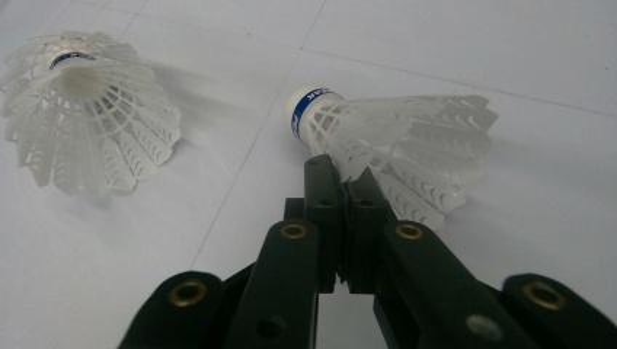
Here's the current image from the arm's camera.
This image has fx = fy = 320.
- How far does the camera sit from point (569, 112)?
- 138 mm
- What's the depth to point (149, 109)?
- 169 mm
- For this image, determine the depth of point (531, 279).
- 59 mm
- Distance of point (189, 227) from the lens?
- 147 mm
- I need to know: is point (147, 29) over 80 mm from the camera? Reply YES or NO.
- YES
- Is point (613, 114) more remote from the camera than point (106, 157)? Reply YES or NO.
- NO
